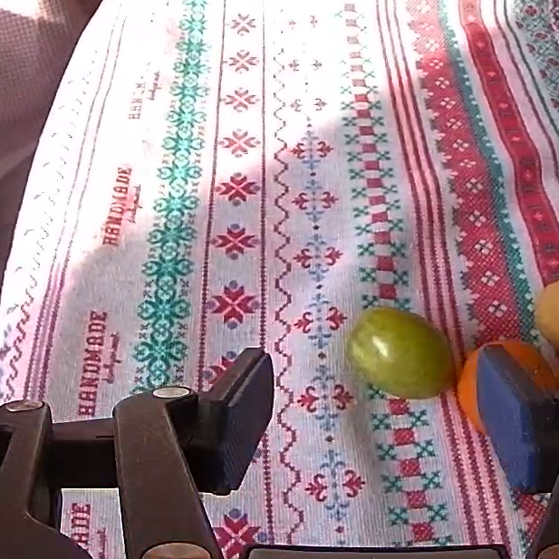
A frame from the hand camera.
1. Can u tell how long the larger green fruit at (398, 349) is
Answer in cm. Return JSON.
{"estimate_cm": 3.7}
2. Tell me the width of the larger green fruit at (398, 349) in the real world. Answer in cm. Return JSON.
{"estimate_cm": 2.7}
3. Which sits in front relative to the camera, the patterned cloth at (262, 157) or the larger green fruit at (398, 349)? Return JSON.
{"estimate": "larger green fruit"}
